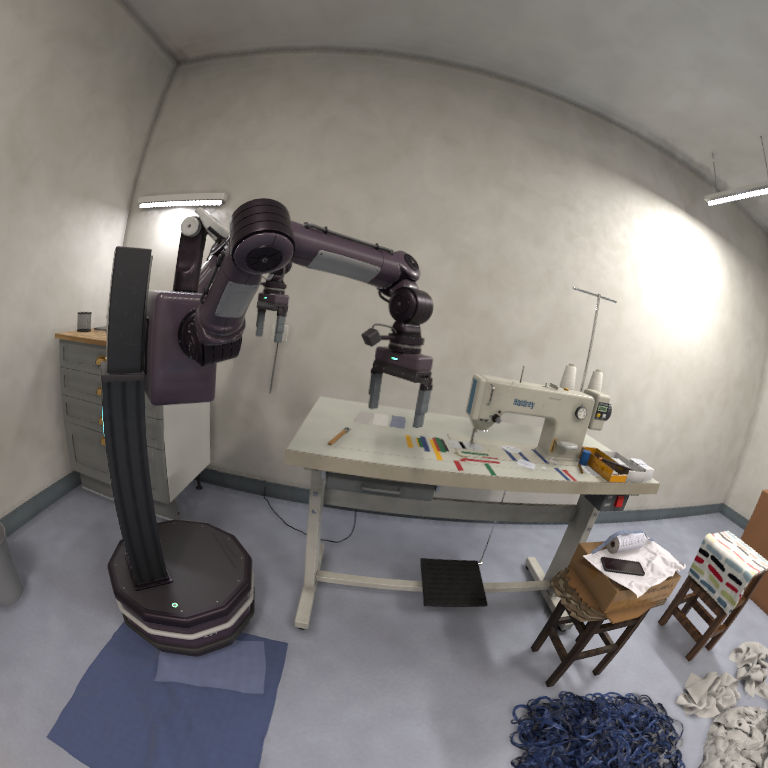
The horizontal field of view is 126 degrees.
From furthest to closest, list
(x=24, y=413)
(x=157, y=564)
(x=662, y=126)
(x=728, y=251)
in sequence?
(x=728, y=251) → (x=662, y=126) → (x=24, y=413) → (x=157, y=564)

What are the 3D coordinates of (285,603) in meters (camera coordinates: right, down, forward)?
(-0.386, 0.861, 1.146)

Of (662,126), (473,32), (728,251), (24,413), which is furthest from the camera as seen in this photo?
(728,251)

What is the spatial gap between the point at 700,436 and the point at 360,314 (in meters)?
2.708

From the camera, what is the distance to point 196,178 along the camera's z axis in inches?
59.75

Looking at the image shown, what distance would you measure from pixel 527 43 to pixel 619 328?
5.571 feet

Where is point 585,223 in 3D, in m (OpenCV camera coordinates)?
(1.145, -0.912, 1.612)

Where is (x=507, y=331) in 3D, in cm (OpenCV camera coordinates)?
(64.6, -27.4, 173.6)

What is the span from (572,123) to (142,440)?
255.1cm

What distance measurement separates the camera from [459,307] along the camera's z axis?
1707mm

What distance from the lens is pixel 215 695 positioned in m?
0.662

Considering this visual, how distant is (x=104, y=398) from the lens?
0.626m

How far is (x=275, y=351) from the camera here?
5.687 ft

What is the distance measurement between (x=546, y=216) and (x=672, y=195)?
3.753ft

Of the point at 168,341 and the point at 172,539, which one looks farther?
the point at 172,539

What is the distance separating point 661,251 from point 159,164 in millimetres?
3154

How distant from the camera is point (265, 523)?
64.59 inches

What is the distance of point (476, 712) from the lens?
0.739 m

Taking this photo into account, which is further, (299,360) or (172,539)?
(299,360)

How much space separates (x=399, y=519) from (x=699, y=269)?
2.675m

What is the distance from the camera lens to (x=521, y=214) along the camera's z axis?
1.606m

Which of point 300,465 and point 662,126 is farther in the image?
point 662,126

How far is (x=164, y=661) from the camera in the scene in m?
0.703
